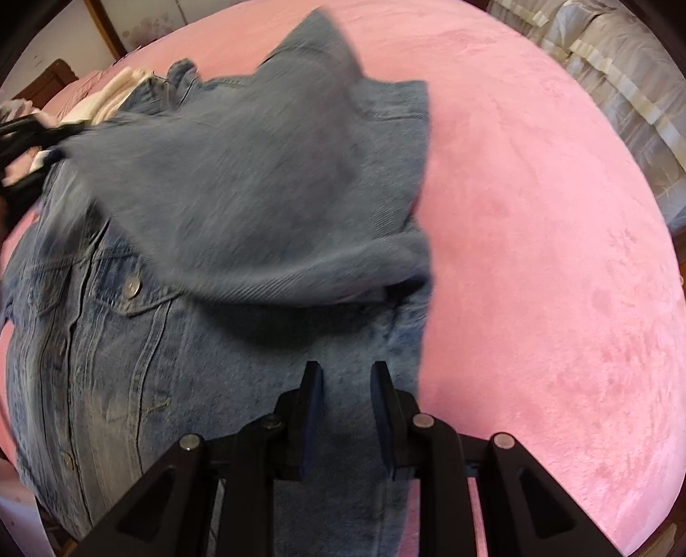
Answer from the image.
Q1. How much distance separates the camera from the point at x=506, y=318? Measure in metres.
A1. Roughly 0.125 m

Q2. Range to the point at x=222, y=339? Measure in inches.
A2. Roughly 5.3 in

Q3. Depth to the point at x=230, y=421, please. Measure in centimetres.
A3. Roughly 11.6 cm

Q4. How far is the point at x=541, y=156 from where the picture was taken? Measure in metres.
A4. Roughly 0.163 m

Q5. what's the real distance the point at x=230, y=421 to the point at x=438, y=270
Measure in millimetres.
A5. Roughly 135 mm

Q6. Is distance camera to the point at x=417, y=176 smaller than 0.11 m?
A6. No

